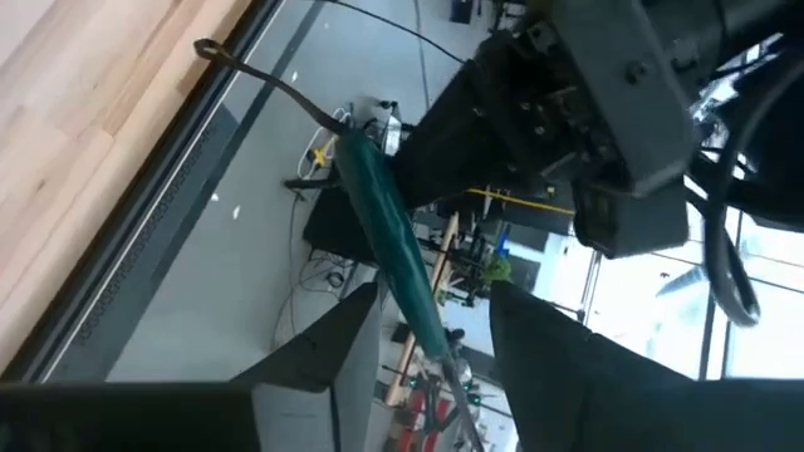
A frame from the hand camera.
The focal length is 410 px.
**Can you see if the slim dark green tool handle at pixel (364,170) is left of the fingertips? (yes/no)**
Yes

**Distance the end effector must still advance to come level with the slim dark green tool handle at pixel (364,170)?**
57 mm

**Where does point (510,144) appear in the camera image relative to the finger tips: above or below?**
Above

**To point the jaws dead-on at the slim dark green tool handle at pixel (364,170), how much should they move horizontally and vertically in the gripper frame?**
Left: 23 mm, up: 22 mm

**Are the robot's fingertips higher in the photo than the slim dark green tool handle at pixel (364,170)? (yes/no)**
No

